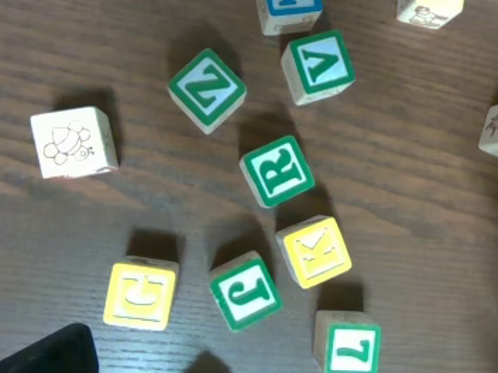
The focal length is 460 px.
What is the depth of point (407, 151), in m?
0.288
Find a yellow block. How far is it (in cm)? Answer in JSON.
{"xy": [143, 279], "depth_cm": 22.4}
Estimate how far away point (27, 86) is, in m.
0.242
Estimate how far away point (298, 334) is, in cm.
27.2
